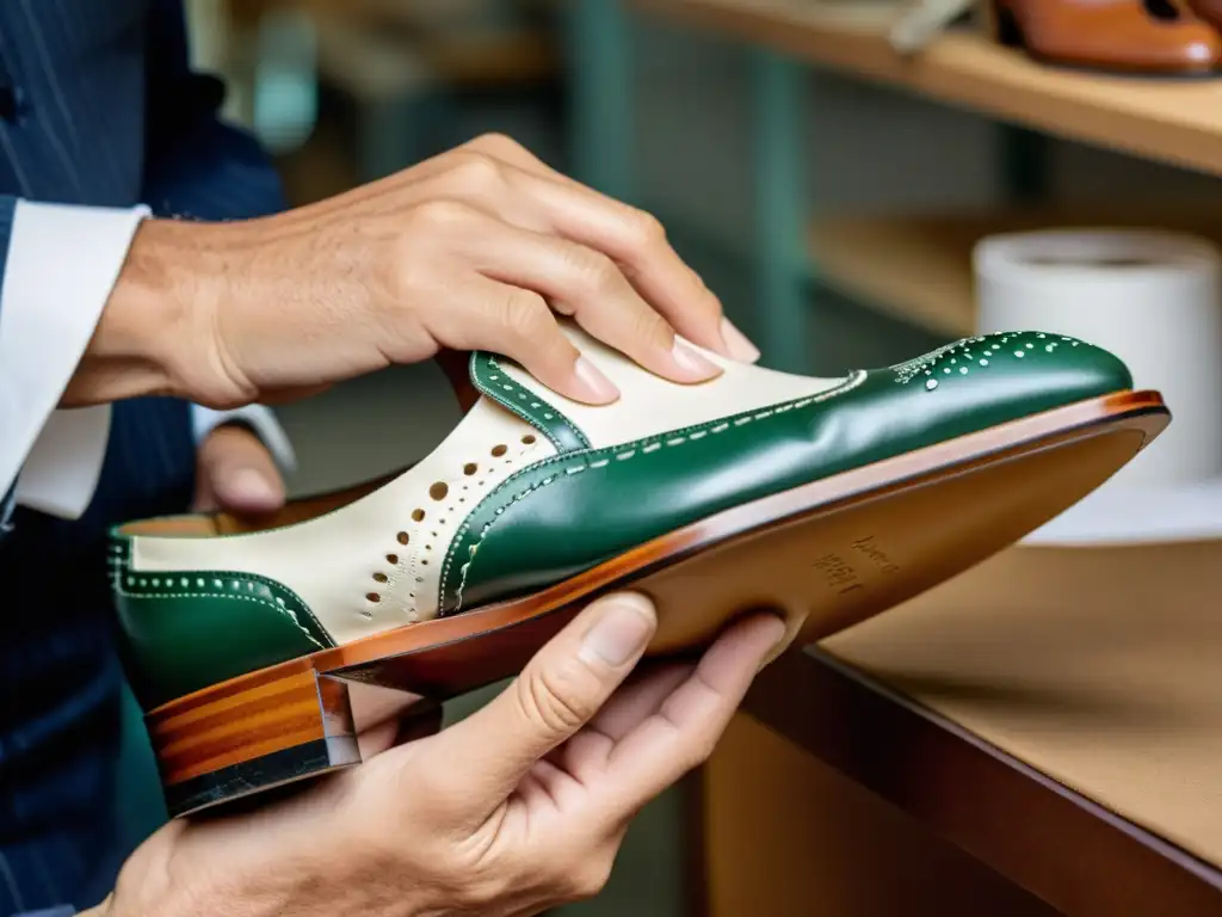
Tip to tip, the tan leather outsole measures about 11.1 in.
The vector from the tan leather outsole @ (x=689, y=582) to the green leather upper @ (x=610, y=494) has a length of 1.4 in.
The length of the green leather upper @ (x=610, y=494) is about 10.7 in.
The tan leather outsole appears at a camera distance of 24.7 in.
